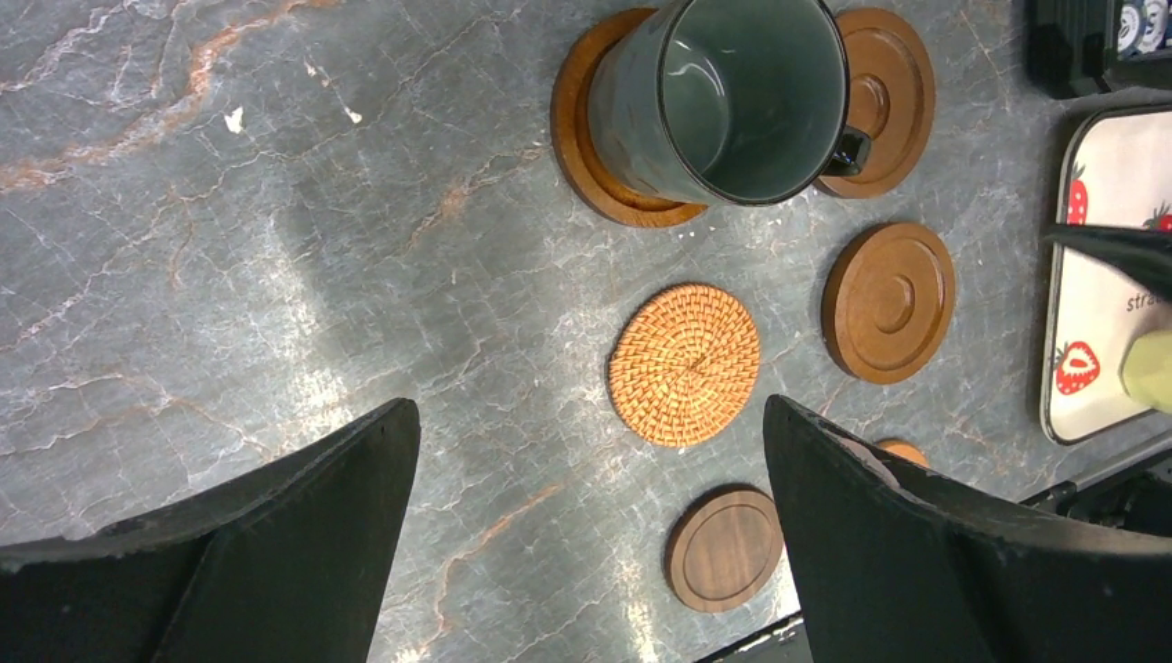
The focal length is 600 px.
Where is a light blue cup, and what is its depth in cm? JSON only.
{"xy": [722, 83], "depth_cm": 31.0}
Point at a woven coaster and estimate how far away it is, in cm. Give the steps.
Location: (686, 359)
Endpoints: (648, 440), (722, 291)
Apparent size = sqrt((722 - 648)^2 + (440 - 291)^2) = 166 px
True size ≈ 9.8 cm
Depth = focal length * true size / apparent size = 600 * 9.8 / 166 = 35.4 cm
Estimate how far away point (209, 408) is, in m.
0.270
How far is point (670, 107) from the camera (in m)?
0.311
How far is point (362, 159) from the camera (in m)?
0.272
